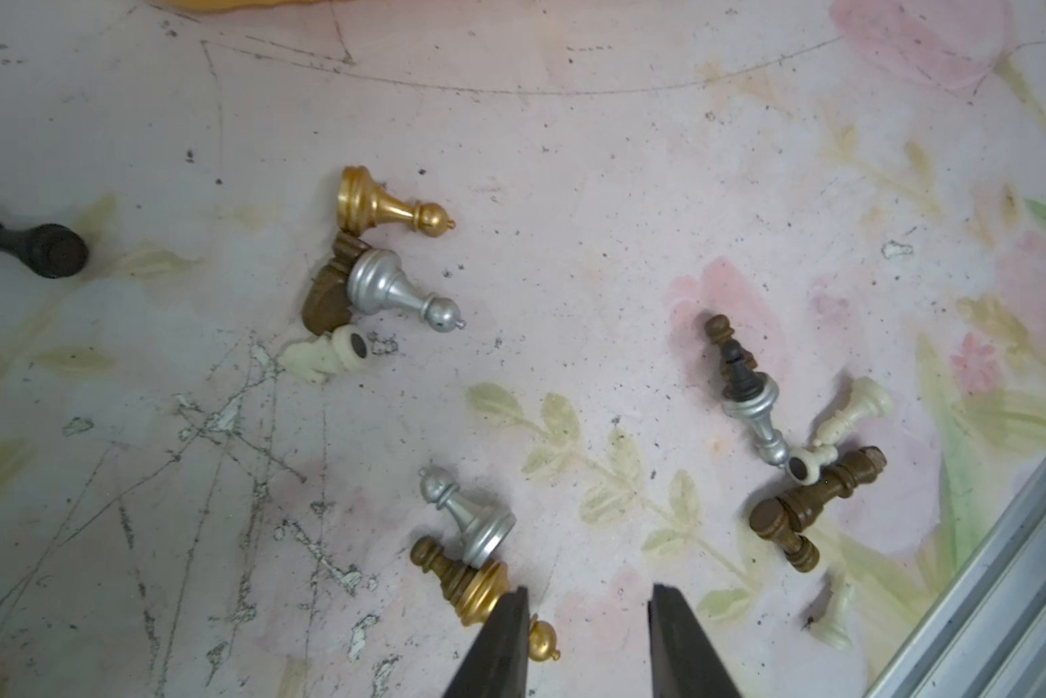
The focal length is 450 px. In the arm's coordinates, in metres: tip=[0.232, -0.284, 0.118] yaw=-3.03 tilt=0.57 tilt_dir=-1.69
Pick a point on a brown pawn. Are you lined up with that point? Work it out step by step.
Brown pawn: pixel (771, 521)
Going straight down, the gripper lands at: (556, 507)
Error right in the picture ≈ 0.094 m
Error up in the picture ≈ -0.006 m
Picture right, in the arm's axes = (cos(yaw), sin(yaw)) = (cos(-3.03), sin(-3.03)) = (-0.994, -0.111)
Picture up, in the arm's axes = (-sin(yaw), cos(yaw)) = (0.111, -0.994)
Move = error right × picture right + error up × picture up = 0.094 × (-0.994, -0.111) + (-0.006) × (0.111, -0.994) = (-0.094, -0.004) m
New position = tip + move = (0.232, -0.284) + (-0.094, -0.004) = (0.138, -0.288) m
Distance to move = √((-0.094)² + (-0.004)²) = 0.094 m
Lined up (within 0.02 m)? 0.094 ≥ 0.02, so no
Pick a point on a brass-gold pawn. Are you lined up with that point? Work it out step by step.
Brass-gold pawn: pixel (367, 207)
Going straight down, the gripper lands at: (556, 507)
Error right in the picture ≈ -0.073 m
Error up in the picture ≈ 0.112 m
Picture right, in the arm's axes = (cos(yaw), sin(yaw)) = (cos(-3.03), sin(-3.03)) = (-0.994, -0.111)
Picture up, in the arm's axes = (-sin(yaw), cos(yaw)) = (0.111, -0.994)
Move = error right × picture right + error up × picture up = -0.073 × (-0.994, -0.111) + 0.112 × (0.111, -0.994) = (0.085, -0.103) m
New position = tip + move = (0.232, -0.284) + (0.085, -0.103) = (0.317, -0.387) m
Distance to move = √(0.085² + (-0.103)²) = 0.134 m
Lined up (within 0.02 m)? 0.134 ≥ 0.02, so no
